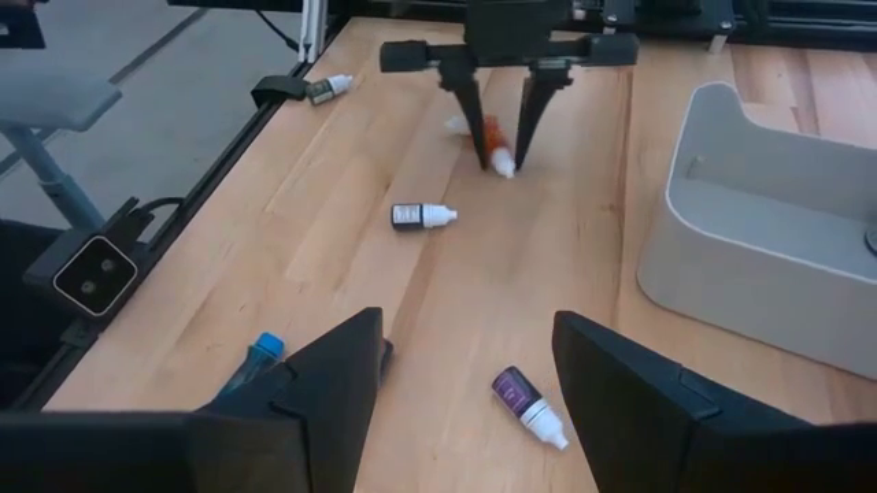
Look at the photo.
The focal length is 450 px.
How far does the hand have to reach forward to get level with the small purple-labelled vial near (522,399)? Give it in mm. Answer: 101 millimetres in the pointing direction.
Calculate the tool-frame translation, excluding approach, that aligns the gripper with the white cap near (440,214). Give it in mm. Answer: The gripper should go 7 millimetres to the left and 36 millimetres down.
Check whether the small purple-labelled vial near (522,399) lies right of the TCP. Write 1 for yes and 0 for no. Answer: 1
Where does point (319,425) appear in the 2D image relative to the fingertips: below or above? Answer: Point (319,425) appears below the fingertips in the 2D image.
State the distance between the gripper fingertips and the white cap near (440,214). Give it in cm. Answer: Distance is 22.5 centimetres.
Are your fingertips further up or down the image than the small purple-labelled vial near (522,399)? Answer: The fingertips are further up in the image.
